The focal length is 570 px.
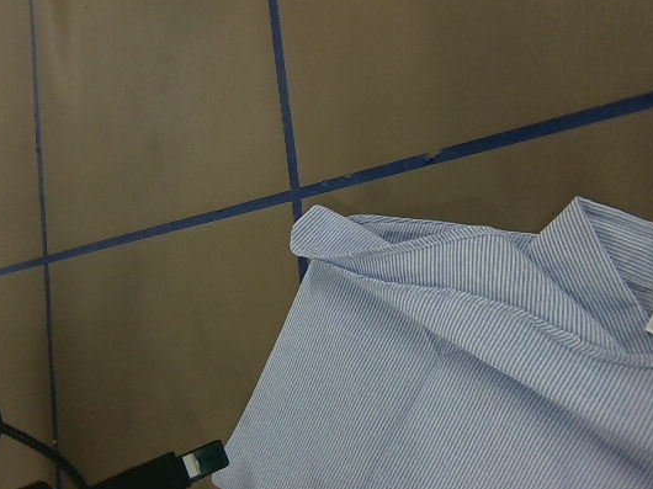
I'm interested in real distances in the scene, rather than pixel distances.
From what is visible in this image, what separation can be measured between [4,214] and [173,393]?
0.397m

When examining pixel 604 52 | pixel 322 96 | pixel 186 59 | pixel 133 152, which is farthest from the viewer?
pixel 133 152

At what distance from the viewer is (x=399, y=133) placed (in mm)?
441

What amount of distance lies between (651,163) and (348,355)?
0.249m

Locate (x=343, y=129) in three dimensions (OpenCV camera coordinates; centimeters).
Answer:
(1.4, -9.4, 47.1)

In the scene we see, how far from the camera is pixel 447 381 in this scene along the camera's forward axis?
0.394m

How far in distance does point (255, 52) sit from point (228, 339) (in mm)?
267

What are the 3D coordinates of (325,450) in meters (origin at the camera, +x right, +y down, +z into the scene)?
(0.000, 0.163, 0.447)

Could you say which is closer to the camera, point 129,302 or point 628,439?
point 628,439

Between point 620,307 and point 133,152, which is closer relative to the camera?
point 620,307

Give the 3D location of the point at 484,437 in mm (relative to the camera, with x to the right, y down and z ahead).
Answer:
(105, 129, 373)

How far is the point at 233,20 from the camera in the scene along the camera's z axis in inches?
21.61

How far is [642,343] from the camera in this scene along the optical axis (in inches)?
13.09

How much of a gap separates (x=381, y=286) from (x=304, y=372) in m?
0.105

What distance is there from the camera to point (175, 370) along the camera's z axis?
0.574 metres

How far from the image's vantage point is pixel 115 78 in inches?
25.69

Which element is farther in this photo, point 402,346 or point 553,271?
point 402,346

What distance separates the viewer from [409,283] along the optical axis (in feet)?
1.342

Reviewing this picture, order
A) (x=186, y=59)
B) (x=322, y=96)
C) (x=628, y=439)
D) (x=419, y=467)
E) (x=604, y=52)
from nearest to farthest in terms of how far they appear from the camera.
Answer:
(x=628, y=439)
(x=604, y=52)
(x=419, y=467)
(x=322, y=96)
(x=186, y=59)

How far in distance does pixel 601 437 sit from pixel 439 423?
0.346 feet

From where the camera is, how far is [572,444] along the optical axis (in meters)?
0.341

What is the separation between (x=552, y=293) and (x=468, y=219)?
0.085 m

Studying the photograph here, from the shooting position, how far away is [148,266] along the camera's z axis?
604 millimetres
